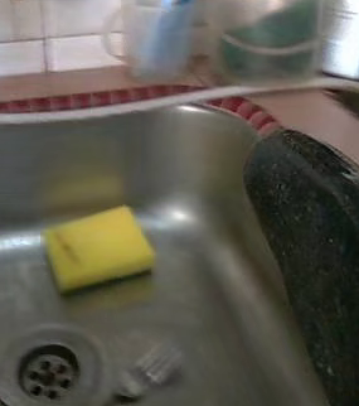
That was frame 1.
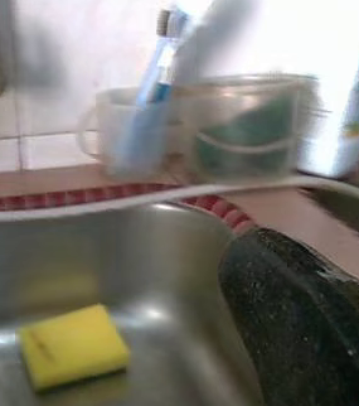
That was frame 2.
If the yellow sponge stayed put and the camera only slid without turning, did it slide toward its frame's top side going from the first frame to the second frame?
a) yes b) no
a
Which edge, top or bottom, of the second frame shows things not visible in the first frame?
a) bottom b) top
b
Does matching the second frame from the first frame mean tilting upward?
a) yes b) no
a
